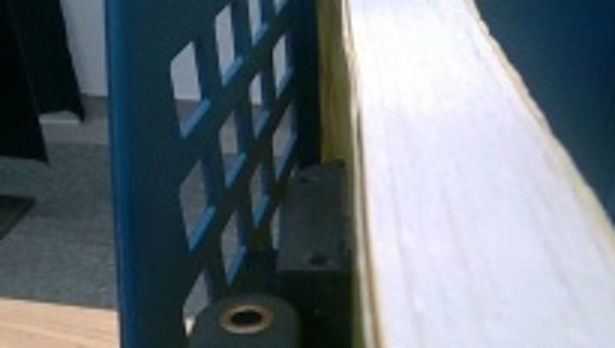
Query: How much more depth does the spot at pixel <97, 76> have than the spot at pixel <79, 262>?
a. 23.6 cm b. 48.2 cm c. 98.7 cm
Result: b
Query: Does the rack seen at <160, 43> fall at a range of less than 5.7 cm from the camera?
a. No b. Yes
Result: a
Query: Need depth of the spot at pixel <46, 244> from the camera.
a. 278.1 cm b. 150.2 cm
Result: b
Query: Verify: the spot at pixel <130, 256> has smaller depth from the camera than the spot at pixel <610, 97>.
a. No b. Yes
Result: b
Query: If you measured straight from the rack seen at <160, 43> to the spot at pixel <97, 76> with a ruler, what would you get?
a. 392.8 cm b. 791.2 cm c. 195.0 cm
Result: c
